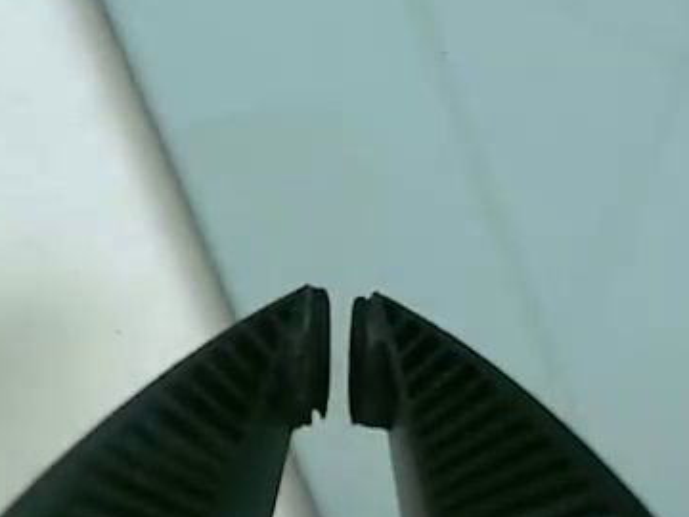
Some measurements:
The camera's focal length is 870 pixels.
Query: Need depth of the pale grey-blue flat sheet at 527,129 from the camera. Report lengths in cm. Leave out the unit.
Result: 21.7
Query: how far away is point 651,110 from the camera in this shot
Report lengths in cm. Leave out the unit.
Result: 22.3
Query: What's the distance from my viewpoint to point 222,163 in cm? Leave out the unit.
Result: 20.4
